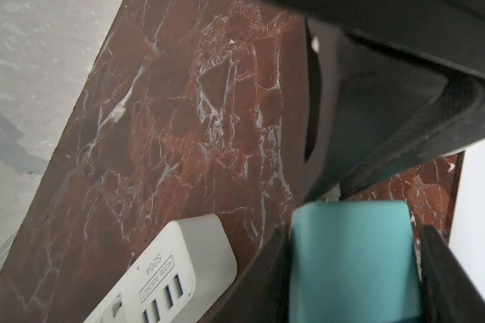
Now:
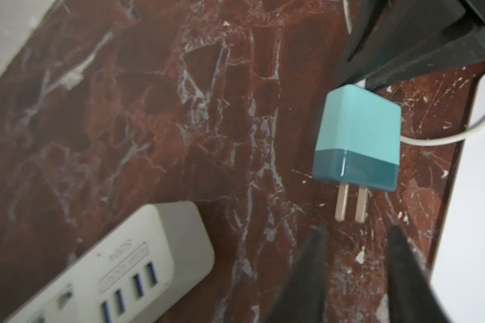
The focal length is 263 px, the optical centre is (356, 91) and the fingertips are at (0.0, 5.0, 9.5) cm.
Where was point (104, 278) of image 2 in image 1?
[143, 289]
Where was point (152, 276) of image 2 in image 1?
[179, 287]
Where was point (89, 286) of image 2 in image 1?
[132, 296]
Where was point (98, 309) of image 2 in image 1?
[140, 317]
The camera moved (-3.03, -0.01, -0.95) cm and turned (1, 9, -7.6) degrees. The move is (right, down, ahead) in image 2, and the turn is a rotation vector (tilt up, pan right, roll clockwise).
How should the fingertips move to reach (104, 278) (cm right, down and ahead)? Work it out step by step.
In image 1: (143, 289)
Lens distortion: small
Corrected for the turn = (143, 289) rotated by (-1, -9, 7.6) degrees = (28, 293)
Shift in x = 28 - 104 = -76 px
Pixels from centre = 28 - 356 = -328 px
Depth = (focal length * move right - pixels from centre * move ahead) / shift = (263 * (-3.03) - (-328) * (-0.95)) / (-76) = (-796.89 - 311.6) / (-76) = -1108.49 / (-76) = 14.6 cm
Right of the camera: about -14.1 cm
Down from the camera: about 9.8 cm
Offset = (right, down, depth) - fingertips = (-14.1, 9.8, 14.6) - (0.0, 5.0, 9.5) = (-14.1, 4.8, 5.1) cm
Would the fingertips close on that exact spot? no
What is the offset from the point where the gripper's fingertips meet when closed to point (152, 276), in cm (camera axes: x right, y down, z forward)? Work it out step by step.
In image 1: (179, 287)
Lens distortion: small
Corrected for the turn = (179, 287) rotated by (-1, -9, 7.6) degrees = (78, 291)
Shift in x = 78 - 152 = -74 px
Pixels from centre = 78 - 356 = -278 px
Depth = (focal length * move right - pixels from centre * move ahead) / shift = (263 * (-3.03) - (-278) * (-0.95)) / (-74) = (-796.89 - 264.1) / (-74) = -1060.99 / (-74) = 14.3 cm
Right of the camera: about -11.2 cm
Down from the camera: about 9.5 cm
Offset = (right, down, depth) - fingertips = (-11.2, 9.5, 14.3) - (0.0, 5.0, 9.5) = (-11.2, 4.5, 4.8) cm
Would the fingertips close on that exact spot? no
